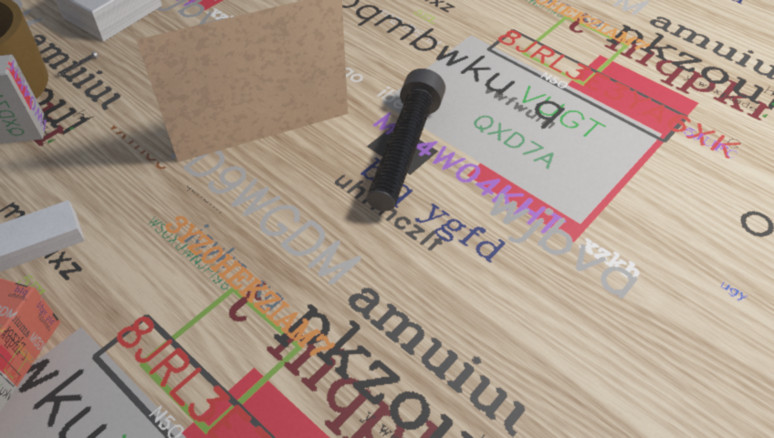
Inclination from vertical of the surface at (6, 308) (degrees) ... 90°
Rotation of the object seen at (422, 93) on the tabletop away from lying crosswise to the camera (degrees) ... 74°
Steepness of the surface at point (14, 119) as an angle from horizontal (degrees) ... 90°
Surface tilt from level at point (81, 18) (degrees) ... 90°
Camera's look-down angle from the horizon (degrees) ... 52°
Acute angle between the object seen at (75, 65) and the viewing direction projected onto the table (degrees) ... 41°
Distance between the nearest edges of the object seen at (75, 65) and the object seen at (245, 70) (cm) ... 10 cm
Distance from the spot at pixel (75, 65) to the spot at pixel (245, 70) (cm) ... 14 cm
